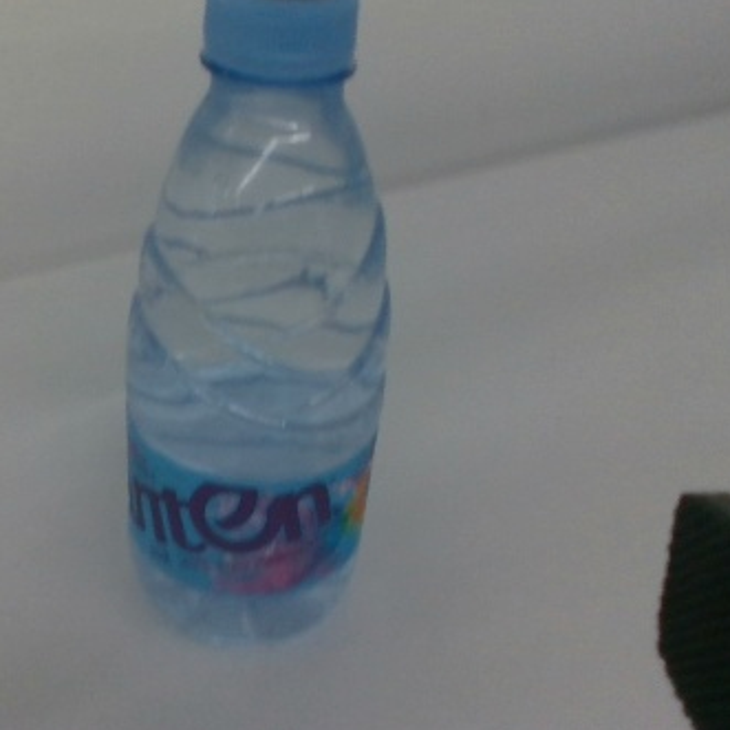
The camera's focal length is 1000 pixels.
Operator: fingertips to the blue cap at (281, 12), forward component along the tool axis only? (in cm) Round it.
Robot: Roughly 10 centimetres ahead of the tips.
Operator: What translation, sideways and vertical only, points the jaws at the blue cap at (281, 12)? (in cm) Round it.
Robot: 1 centimetre right and 6 centimetres up, roughly.
